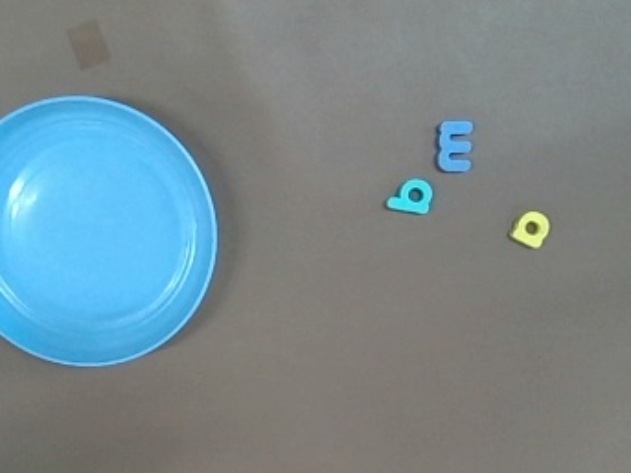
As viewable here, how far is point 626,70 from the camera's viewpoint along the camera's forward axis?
1.854 feet

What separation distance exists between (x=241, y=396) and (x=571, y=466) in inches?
11.10

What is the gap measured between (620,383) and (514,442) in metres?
0.098

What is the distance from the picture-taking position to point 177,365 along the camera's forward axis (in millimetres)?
552

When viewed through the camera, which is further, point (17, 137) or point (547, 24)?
point (547, 24)

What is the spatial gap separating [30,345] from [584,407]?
446 mm

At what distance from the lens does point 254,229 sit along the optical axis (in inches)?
21.55

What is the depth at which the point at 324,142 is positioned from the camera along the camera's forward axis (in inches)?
21.50

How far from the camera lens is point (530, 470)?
0.595 meters

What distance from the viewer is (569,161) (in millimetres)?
568

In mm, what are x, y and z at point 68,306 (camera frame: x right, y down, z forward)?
(-190, 53, 532)

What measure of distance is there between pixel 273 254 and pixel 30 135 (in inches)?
7.86

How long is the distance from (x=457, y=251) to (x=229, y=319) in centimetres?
18.4

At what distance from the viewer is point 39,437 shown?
0.546 metres

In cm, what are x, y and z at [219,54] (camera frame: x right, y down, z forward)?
(-7.0, -13.1, 53.0)

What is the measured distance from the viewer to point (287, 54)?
0.536 meters

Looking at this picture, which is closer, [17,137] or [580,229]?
[17,137]

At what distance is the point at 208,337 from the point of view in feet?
1.812

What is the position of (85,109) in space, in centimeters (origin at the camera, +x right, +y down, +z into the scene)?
(-16.4, -9.0, 50.8)

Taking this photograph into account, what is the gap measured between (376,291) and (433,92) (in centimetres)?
15.3

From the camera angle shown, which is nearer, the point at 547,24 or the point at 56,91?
the point at 56,91
